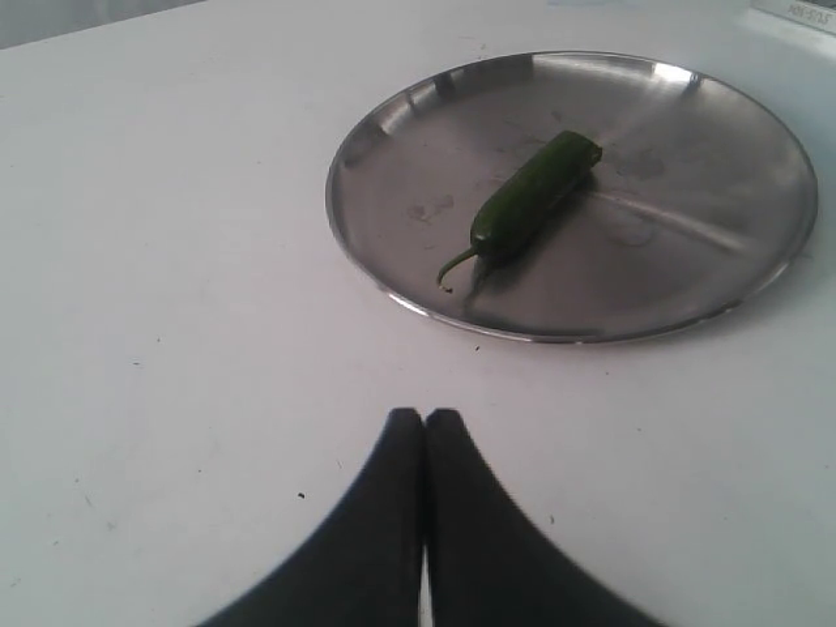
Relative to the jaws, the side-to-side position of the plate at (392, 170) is 1.7 centimeters to the left.
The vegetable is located 23.6 centimeters from the end effector's fingertips.
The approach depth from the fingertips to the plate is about 30.0 centimeters.
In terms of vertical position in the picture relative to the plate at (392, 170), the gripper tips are further down.
